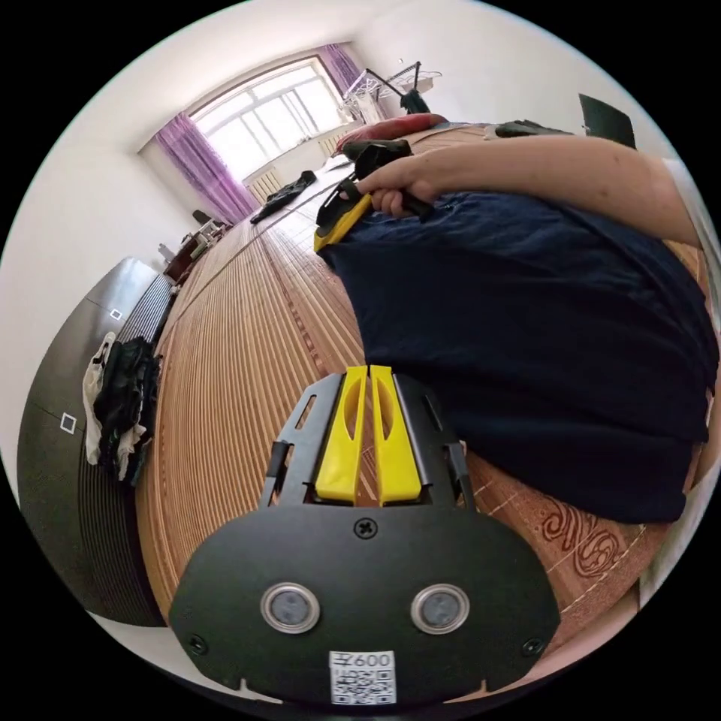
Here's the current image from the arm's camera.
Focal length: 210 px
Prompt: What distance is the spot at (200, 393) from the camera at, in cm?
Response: Approx. 41 cm.

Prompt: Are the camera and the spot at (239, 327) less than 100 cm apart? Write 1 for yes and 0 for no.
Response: 1

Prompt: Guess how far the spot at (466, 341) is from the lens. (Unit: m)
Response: Approx. 0.21 m.

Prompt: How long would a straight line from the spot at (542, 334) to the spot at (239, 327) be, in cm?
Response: Approx. 56 cm.

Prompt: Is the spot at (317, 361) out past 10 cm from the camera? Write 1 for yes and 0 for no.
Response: 1

